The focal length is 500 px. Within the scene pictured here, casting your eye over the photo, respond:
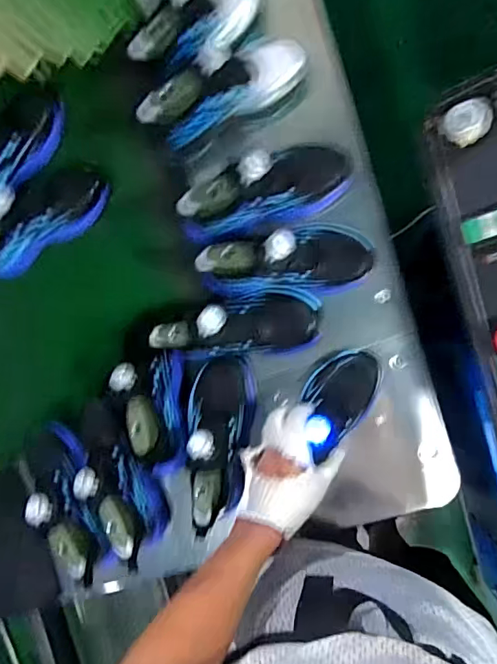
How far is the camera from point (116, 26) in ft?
2.465

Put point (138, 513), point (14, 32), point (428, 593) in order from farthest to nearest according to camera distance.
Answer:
point (14, 32)
point (138, 513)
point (428, 593)

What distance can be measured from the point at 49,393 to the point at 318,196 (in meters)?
0.521

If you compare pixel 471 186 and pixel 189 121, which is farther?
pixel 189 121

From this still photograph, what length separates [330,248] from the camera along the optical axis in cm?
65.2

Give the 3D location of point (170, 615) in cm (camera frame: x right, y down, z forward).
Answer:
(-6.7, 24.6, 40.5)

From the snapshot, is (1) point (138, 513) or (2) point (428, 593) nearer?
(2) point (428, 593)

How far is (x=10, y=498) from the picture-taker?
87.8cm

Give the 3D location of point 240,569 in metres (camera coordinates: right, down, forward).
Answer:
(-0.008, 0.240, 0.473)

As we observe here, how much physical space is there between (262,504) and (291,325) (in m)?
0.231

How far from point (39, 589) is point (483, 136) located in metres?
1.057

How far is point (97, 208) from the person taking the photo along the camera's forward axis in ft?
2.510

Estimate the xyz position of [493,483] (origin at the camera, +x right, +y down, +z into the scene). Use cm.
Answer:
(38.7, 24.0, 74.9)

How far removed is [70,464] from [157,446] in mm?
155

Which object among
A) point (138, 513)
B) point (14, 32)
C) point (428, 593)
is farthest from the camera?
point (14, 32)

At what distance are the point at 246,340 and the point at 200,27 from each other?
0.397 meters

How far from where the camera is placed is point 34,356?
0.826 meters

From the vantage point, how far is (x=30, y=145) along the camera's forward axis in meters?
0.762

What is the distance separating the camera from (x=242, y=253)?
0.637m

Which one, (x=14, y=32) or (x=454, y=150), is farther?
(x=14, y=32)

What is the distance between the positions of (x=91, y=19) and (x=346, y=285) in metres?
0.503

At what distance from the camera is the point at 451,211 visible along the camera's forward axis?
0.551 meters

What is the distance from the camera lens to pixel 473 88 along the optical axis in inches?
21.14
